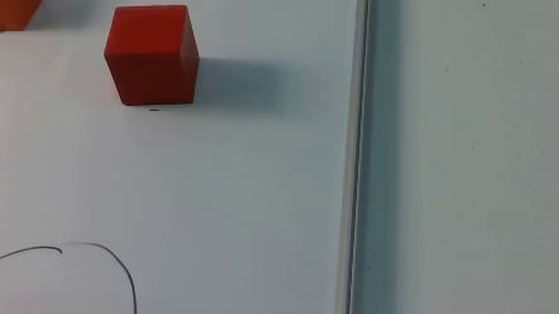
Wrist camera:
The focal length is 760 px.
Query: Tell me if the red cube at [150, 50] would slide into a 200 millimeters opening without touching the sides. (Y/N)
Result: Y.
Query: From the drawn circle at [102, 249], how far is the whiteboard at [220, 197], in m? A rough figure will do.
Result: My estimate is 0.08 meters.
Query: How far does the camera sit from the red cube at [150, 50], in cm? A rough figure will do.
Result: Depth: 50 centimeters.
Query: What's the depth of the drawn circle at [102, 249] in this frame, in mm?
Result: It's 466 millimeters away.
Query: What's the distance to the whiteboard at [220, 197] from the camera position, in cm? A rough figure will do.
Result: It's about 49 centimeters away.
